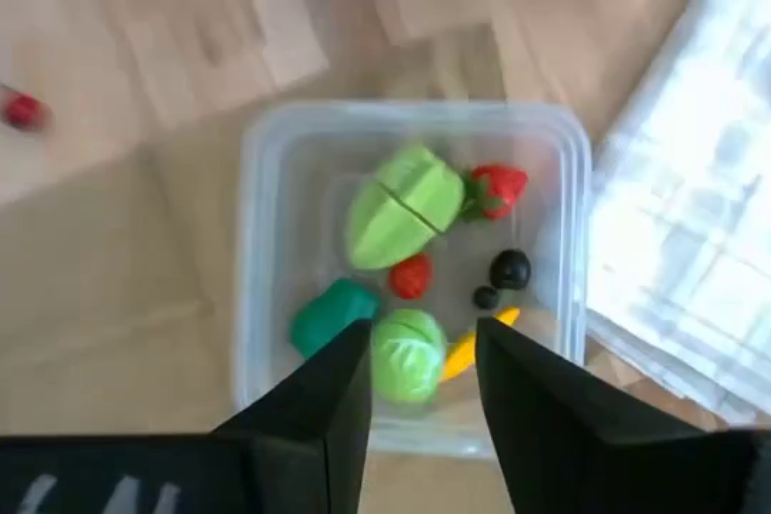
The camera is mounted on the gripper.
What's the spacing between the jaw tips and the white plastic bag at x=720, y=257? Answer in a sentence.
Measured at the fingertips, my distance to the white plastic bag at x=720, y=257 is 0.233 m.
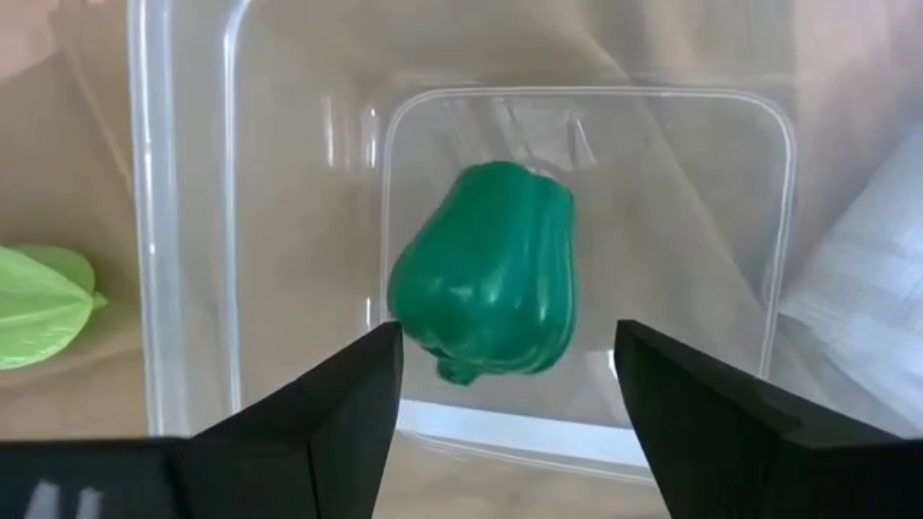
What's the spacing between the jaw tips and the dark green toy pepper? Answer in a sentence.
Measured at the fingertips, my distance to the dark green toy pepper is 0.017 m.
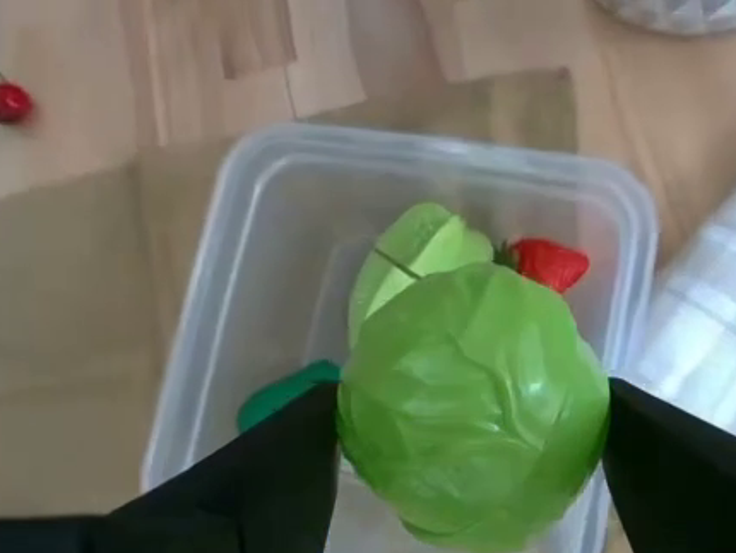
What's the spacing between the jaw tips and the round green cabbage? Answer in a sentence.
Measured at the fingertips, my distance to the round green cabbage is 0.024 m.
